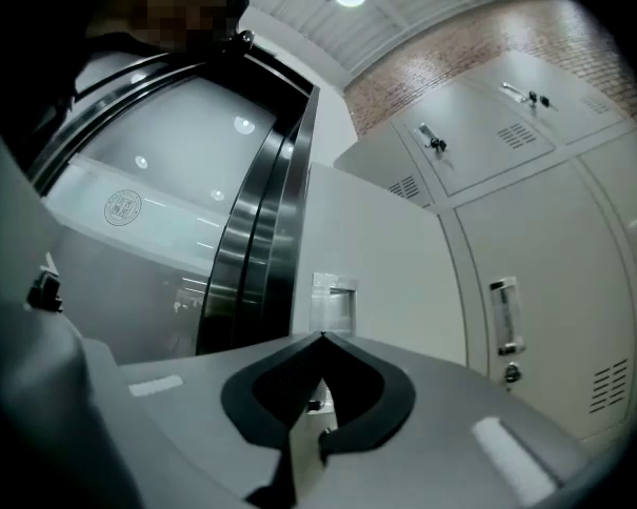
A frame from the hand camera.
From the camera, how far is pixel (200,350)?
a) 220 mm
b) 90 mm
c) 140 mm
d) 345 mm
d
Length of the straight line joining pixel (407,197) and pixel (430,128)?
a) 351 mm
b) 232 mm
b
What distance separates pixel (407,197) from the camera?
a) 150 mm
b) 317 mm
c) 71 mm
b
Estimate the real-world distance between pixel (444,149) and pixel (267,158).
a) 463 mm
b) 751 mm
b
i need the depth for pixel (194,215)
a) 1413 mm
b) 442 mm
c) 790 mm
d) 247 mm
b
